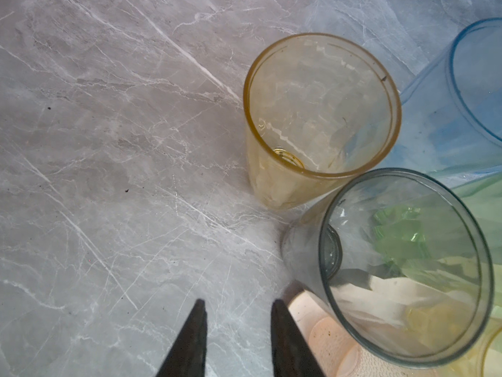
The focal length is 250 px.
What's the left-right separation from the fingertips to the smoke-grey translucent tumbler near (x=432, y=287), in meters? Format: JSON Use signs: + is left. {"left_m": -0.112}
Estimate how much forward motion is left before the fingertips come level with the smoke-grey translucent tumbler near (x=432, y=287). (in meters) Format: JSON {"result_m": 0.036}
